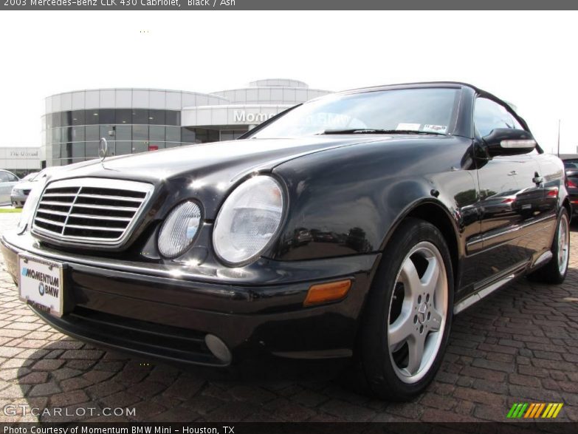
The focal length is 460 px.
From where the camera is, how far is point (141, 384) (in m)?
2.13

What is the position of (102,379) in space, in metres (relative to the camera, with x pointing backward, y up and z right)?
(-2.17, -0.77, -0.88)

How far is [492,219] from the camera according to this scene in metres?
2.58

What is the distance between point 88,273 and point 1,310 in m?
2.09

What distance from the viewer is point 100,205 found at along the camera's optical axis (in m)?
1.82

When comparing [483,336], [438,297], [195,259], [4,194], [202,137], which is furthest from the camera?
[202,137]

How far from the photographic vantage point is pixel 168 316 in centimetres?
156

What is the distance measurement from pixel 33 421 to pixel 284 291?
3.91 feet

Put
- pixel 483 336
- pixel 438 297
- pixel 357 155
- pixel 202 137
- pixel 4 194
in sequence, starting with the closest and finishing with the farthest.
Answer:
pixel 357 155, pixel 438 297, pixel 483 336, pixel 4 194, pixel 202 137

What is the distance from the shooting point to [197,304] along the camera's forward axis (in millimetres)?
1479

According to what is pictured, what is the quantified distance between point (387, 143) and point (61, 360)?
1.97 metres

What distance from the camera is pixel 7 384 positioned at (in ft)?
6.98

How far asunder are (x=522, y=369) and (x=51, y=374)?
7.71ft

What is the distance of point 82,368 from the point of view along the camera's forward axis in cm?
229

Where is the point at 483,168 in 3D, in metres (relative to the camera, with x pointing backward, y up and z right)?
(-2.59, 0.27, 1.09)

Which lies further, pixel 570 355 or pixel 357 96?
pixel 357 96

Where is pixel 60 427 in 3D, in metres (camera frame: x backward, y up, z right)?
(-1.77, -0.81, -0.88)

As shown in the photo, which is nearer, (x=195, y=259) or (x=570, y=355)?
(x=195, y=259)

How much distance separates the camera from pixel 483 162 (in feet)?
8.50

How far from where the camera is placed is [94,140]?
1371 inches

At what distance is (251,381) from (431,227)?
1016 mm

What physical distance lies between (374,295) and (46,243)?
143 centimetres

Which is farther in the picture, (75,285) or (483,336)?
(483,336)
